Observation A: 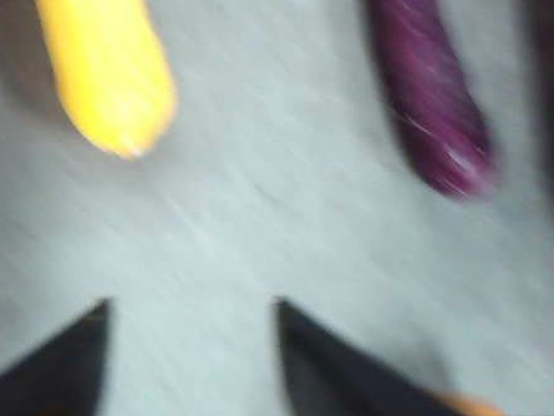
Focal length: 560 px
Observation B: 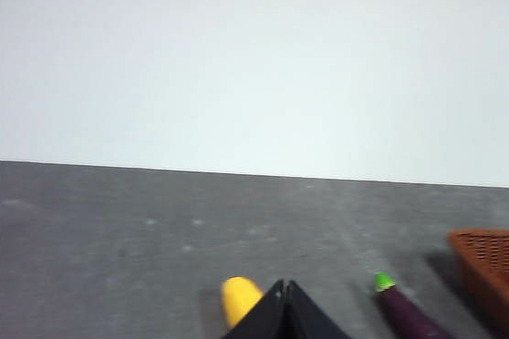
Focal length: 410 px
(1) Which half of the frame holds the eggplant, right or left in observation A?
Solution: right
